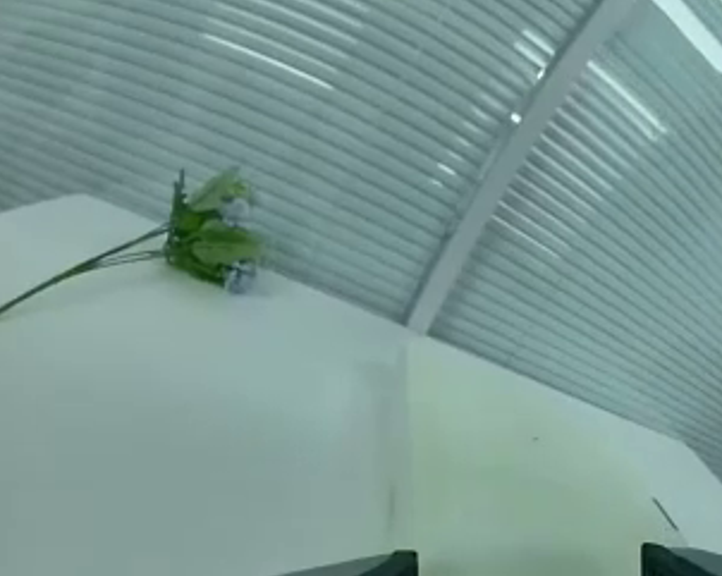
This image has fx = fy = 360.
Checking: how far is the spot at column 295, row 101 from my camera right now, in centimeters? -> approximately 48.2 centimeters
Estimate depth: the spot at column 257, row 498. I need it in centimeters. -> approximately 19.9 centimeters
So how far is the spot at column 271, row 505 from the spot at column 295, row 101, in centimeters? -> approximately 45.6 centimeters
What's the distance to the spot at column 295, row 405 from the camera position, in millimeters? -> approximately 288 millimeters
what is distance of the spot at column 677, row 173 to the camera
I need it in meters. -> approximately 0.420 meters
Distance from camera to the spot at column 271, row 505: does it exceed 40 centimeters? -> no
